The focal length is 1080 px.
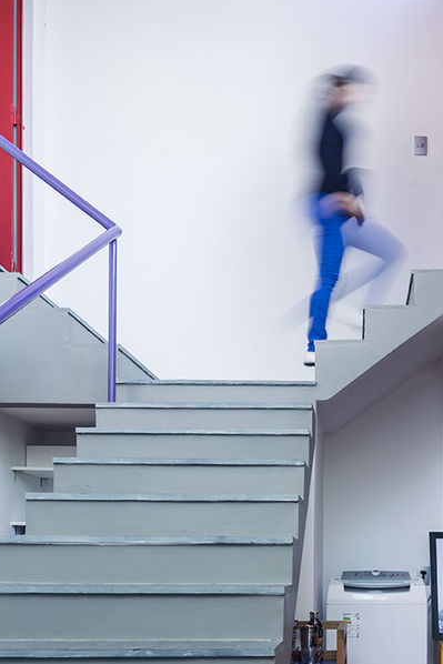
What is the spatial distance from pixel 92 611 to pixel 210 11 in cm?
481

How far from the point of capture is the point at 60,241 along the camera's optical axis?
691cm

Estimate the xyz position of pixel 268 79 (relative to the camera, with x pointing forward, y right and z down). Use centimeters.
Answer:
(698, 30, -160)

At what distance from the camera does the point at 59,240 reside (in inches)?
272

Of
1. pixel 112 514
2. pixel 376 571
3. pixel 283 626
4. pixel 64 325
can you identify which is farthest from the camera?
pixel 376 571

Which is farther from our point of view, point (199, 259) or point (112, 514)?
point (199, 259)

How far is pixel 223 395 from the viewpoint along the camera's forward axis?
197 inches

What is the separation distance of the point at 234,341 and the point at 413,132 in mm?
1753

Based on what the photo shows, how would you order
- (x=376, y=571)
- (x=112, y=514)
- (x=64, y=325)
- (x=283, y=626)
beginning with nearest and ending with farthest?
(x=283, y=626), (x=112, y=514), (x=64, y=325), (x=376, y=571)

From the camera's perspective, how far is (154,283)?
6.85 meters

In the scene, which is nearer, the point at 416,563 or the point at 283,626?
the point at 283,626

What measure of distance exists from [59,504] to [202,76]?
13.0 feet

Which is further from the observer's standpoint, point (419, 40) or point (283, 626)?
point (419, 40)

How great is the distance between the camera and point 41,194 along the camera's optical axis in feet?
22.6

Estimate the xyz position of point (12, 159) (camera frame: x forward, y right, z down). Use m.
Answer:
(6.62, -1.25, -1.03)

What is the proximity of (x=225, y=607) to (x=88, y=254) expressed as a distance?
1826mm

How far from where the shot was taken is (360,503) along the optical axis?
21.9 feet

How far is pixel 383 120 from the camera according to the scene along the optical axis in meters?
6.94

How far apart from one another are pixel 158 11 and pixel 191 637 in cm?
490

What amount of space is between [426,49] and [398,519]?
300 centimetres

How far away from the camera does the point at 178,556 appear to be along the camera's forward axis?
349cm

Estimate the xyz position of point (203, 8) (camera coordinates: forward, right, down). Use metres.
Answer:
(7.08, -0.11, -2.07)

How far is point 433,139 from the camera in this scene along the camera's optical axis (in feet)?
22.6
